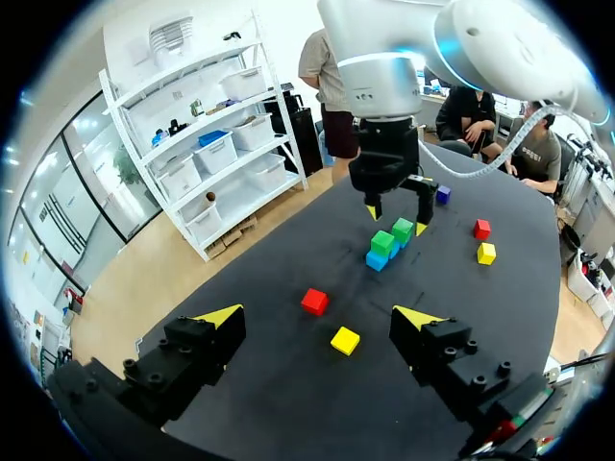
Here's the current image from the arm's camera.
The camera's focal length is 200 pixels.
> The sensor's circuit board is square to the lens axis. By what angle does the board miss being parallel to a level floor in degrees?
47°
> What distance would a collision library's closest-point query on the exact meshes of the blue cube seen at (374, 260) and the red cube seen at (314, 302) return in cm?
9.3 centimeters
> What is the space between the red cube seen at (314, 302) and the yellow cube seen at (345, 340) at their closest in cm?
4.7 centimeters
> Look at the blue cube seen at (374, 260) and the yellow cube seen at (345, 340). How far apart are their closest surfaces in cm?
12.3 centimeters
